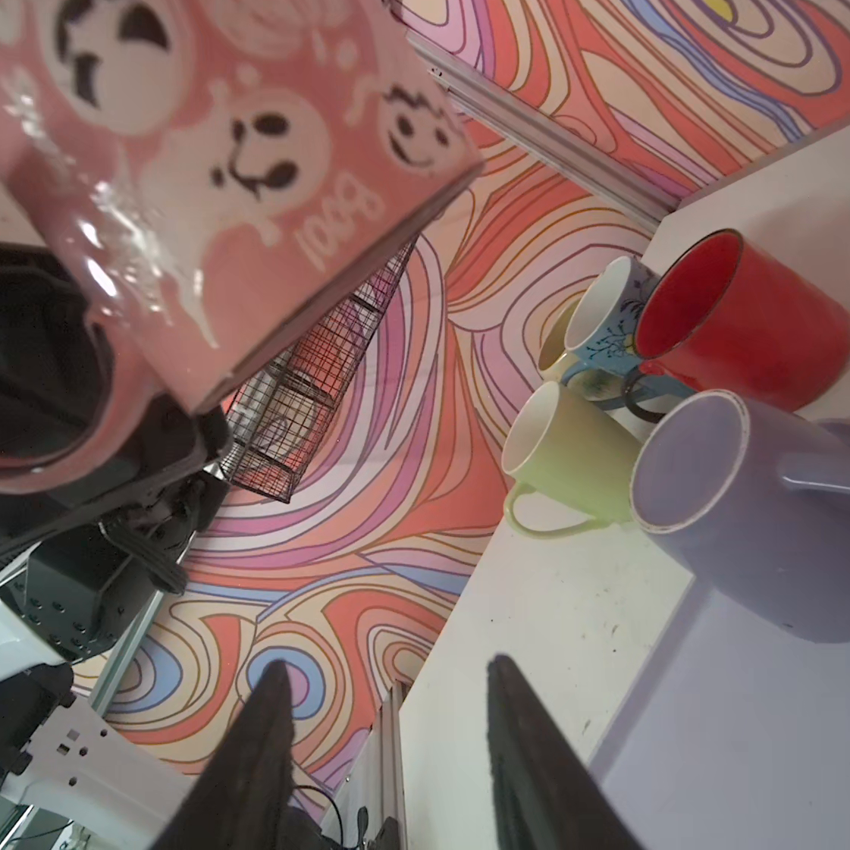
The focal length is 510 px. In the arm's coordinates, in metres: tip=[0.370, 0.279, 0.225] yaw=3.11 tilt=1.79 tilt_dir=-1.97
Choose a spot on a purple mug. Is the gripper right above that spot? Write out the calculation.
Purple mug: pixel (785, 507)
Spot straight below the gripper: (373, 684)
Gap right in the image ≈ 0.091 m
Gap up in the image ≈ 0.107 m
Image right, in the arm's axes = (cos(yaw), sin(yaw)) = (cos(3.11), sin(3.11)) = (-1.000, 0.032)
Image up, in the arm's axes = (-sin(yaw), cos(yaw)) = (-0.032, -1.000)
Move = gap right * image right + gap up * image up = 0.091 * (-1.000, 0.032) + 0.107 * (-0.032, -1.000) = (-0.094, -0.104) m
New position = tip + move = (0.370, 0.279) + (-0.094, -0.104) = (0.276, 0.175) m
Length of the move = sqrt((-0.094)^2 + (-0.104)^2) = 0.140 m
Lined up (within 0.02 m)? 0.140 >= 0.02, so no
